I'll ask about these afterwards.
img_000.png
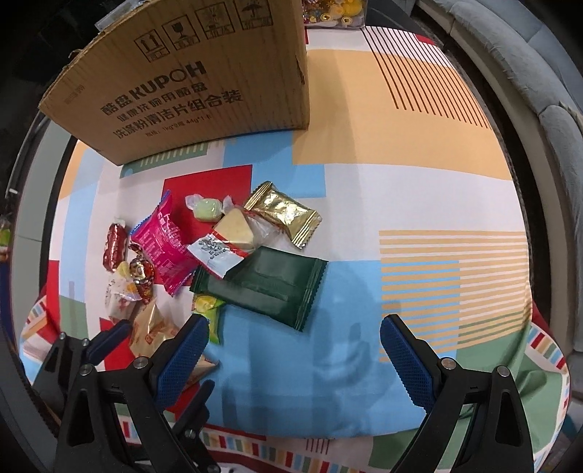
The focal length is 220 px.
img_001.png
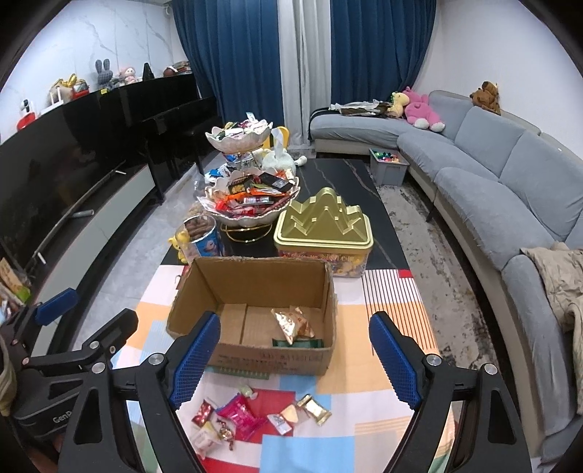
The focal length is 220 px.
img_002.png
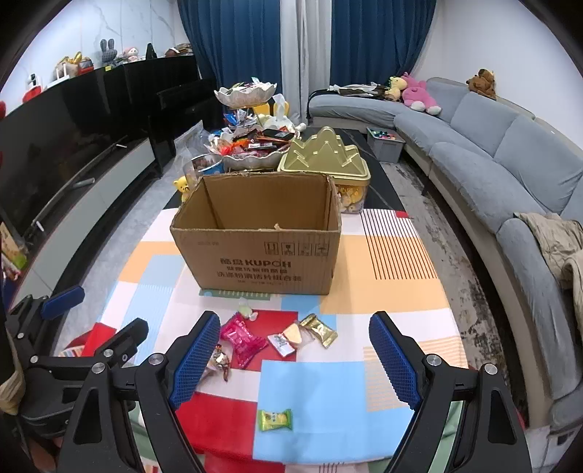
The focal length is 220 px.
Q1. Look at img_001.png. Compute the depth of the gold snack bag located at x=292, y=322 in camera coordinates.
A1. 0.373m

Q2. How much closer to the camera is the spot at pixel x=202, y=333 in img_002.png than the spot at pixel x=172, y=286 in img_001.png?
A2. 0.418m

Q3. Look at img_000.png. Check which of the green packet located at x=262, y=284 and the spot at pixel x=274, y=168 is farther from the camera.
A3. The spot at pixel x=274, y=168

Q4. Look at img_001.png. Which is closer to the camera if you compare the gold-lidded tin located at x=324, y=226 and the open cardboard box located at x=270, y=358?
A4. The open cardboard box

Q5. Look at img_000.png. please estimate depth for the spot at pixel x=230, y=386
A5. 0.159m

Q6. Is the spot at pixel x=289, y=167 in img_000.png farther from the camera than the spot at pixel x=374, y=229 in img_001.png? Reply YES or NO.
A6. NO

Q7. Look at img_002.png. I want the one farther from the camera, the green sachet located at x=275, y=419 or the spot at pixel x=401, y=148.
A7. The spot at pixel x=401, y=148

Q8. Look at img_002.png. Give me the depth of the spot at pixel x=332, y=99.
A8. 1.630m

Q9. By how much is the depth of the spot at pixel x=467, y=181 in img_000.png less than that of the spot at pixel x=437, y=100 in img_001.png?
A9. 1.494m

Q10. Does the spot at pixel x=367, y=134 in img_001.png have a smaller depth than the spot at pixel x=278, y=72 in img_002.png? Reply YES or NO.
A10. YES

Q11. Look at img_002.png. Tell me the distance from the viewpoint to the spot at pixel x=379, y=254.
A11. 0.439m

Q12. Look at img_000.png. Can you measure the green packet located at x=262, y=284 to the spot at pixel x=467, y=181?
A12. 0.209m

